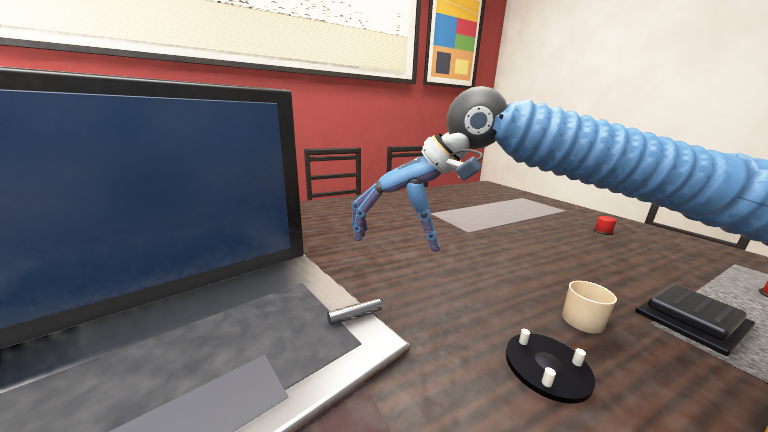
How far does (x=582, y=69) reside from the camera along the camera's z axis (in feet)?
9.55

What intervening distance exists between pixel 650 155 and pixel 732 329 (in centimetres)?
58.8

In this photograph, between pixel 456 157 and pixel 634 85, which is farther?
pixel 634 85

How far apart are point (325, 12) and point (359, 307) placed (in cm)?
284.0

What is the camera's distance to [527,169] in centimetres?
360.6

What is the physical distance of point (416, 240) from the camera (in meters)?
1.07

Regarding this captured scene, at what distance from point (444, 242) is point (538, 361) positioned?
1.839 ft

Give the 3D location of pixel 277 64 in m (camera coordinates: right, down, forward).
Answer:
(-0.952, -1.354, 2.496)

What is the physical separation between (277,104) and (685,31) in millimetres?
3327

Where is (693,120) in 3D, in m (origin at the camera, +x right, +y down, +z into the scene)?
(2.519, -0.777, 2.272)

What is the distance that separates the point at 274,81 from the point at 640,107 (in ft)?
11.07

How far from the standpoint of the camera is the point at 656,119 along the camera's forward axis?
246.6cm

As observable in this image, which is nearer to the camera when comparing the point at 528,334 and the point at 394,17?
the point at 528,334

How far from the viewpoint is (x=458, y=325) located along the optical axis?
64.4 cm

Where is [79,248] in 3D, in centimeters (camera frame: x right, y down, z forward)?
(-58.9, 6.3, 54.0)

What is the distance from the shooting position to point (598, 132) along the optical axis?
1.177ft

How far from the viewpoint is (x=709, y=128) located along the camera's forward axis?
2.20 meters

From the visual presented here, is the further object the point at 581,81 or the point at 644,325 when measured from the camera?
the point at 581,81

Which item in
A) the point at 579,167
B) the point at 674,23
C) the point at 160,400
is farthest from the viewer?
the point at 674,23

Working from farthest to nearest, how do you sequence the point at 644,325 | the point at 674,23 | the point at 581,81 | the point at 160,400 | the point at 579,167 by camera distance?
the point at 581,81
the point at 674,23
the point at 644,325
the point at 160,400
the point at 579,167

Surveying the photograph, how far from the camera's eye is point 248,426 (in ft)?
1.32

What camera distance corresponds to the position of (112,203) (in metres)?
0.55

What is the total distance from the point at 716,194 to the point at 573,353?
1.229 ft
